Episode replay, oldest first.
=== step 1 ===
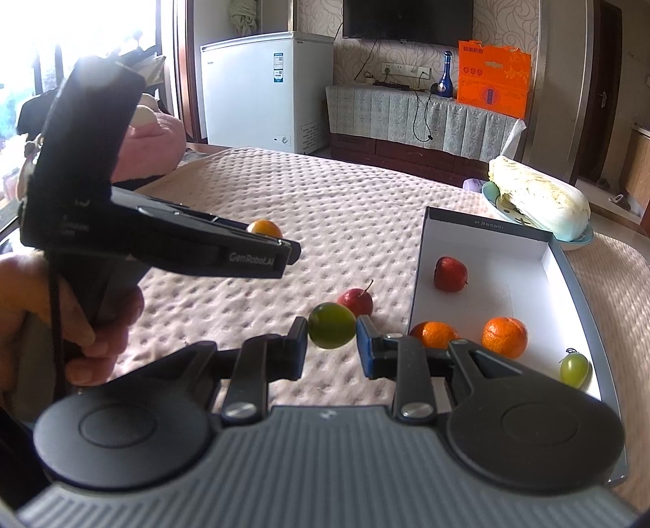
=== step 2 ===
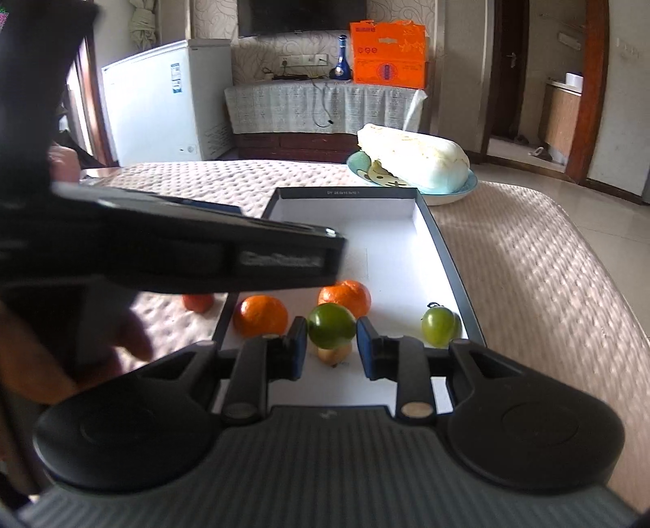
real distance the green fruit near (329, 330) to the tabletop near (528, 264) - 29 cm
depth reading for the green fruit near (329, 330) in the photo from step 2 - 13 cm
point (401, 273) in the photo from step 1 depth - 31 cm
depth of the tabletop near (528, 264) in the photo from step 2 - 30 cm
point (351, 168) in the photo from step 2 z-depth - 45 cm
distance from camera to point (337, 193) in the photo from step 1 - 47 cm
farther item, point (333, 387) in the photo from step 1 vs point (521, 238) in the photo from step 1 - Point (521, 238) in the photo from step 1
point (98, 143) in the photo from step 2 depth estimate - 177 cm
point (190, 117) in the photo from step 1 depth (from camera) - 209 cm
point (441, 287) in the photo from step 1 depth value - 28 cm
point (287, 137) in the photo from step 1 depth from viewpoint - 185 cm
